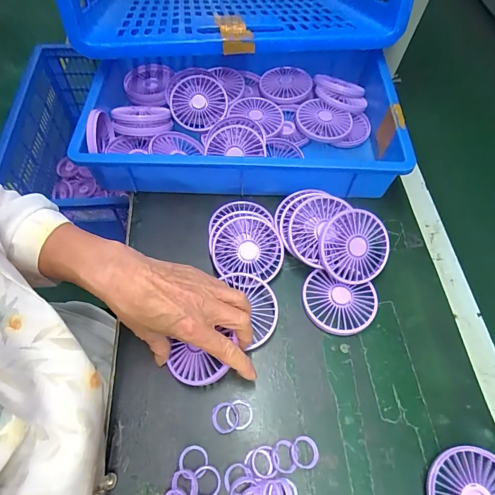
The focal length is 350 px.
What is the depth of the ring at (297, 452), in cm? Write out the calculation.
Opposite edges: (305, 435), (305, 469)
True size ~ 3.3 cm
Apparent size = 469 - 435 = 34 px
Depth = focal length * true size / apparent size = 350 * 3.3 / 34 = 34.0 cm
